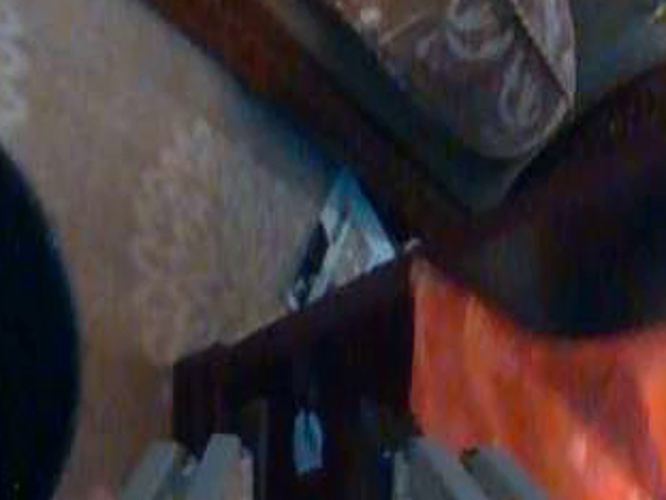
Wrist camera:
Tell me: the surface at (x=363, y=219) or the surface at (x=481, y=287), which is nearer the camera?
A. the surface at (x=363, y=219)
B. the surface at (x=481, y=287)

B

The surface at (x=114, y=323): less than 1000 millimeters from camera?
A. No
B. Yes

B

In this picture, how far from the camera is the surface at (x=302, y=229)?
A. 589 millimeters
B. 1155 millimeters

B

